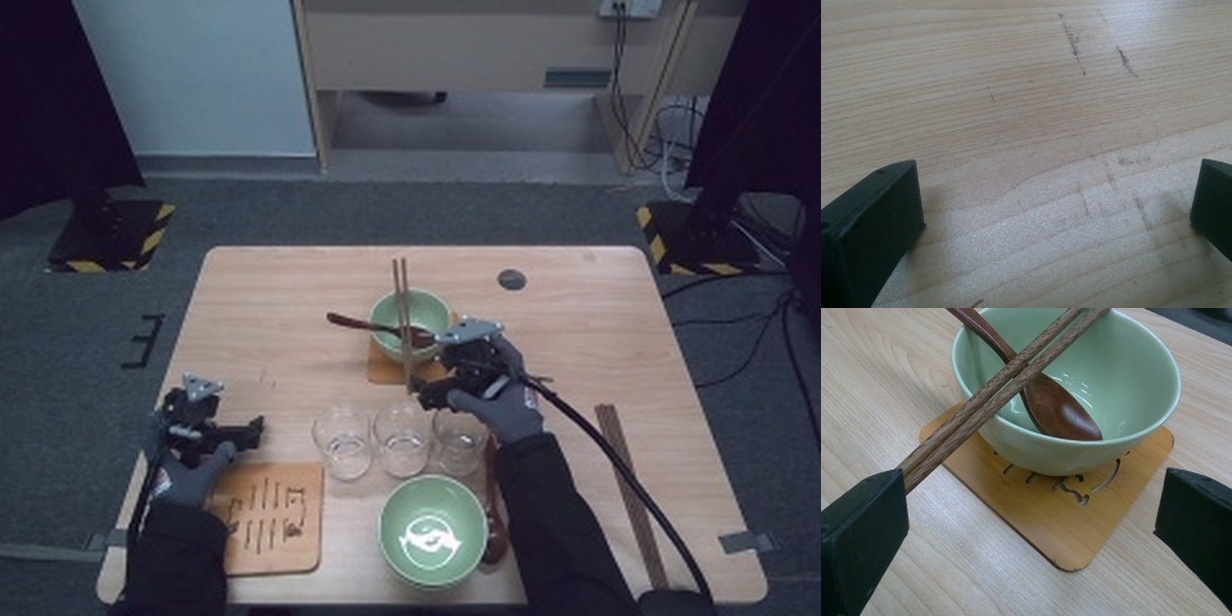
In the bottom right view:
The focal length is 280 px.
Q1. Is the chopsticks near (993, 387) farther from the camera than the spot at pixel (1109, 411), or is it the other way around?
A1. the spot at pixel (1109, 411)

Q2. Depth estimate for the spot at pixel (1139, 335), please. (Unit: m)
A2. 0.174 m

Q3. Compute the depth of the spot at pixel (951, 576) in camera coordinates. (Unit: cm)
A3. 14.7 cm

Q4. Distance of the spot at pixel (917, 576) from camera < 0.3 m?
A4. yep

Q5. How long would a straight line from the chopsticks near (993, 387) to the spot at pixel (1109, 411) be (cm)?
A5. 9.9 cm

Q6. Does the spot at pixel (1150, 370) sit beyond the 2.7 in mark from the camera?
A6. yep

